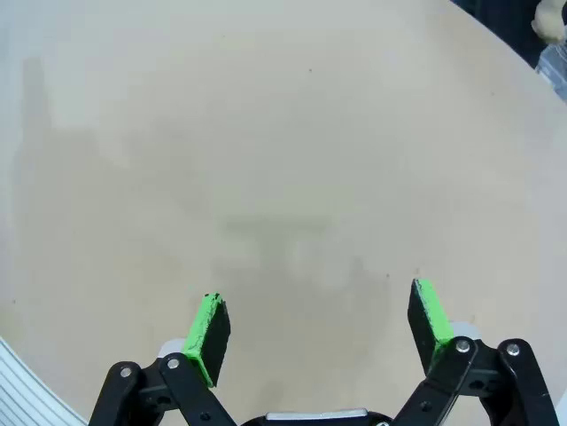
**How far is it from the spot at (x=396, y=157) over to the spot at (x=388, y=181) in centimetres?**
2.4cm

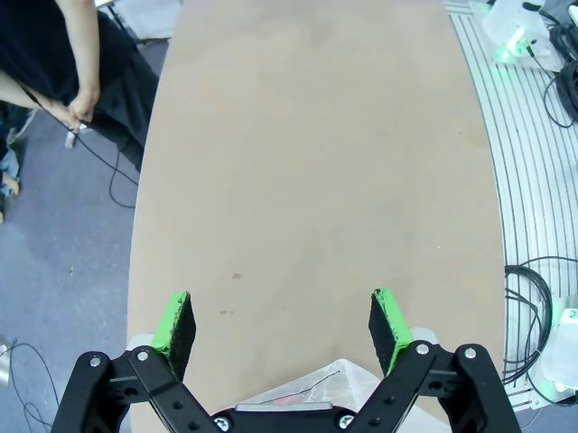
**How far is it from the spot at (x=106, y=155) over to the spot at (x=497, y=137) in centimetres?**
182.5cm

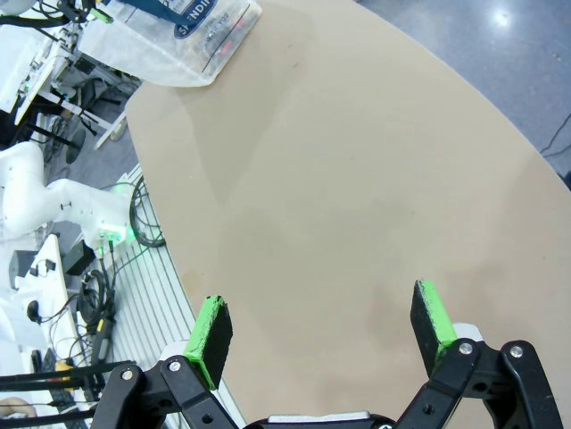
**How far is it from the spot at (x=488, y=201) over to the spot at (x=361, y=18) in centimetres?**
41.3cm

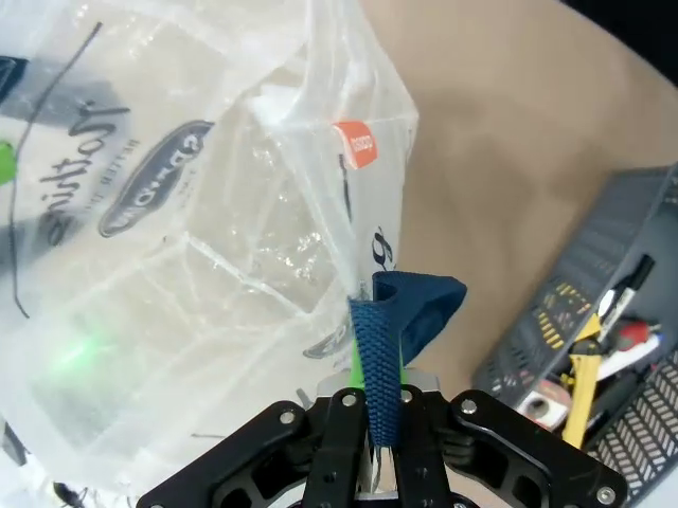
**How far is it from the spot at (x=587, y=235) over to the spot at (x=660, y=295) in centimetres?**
15.2cm

